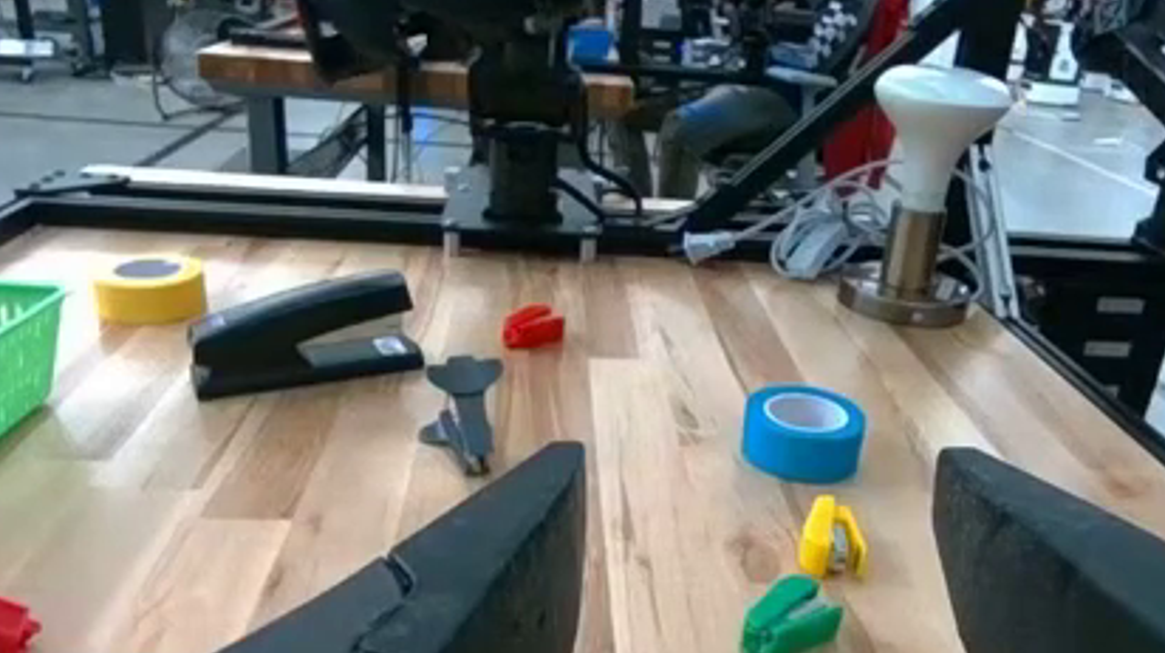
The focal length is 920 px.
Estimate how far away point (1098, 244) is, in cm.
93.5
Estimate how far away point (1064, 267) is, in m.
0.907
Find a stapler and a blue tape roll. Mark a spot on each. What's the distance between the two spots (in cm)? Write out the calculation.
Stapler: pixel (253, 351), depth ≈ 47.7 cm
Blue tape roll: pixel (804, 422), depth ≈ 47.5 cm
Difference in the image plane ≈ 29.0 cm
Depth difference = 47.7 - 47.5 = 0.2 cm
Straight-line distance = √(difference in the image plane² + depth difference²) = √(29.0² + 0.2²) = 29.0 cm
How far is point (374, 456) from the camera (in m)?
0.439
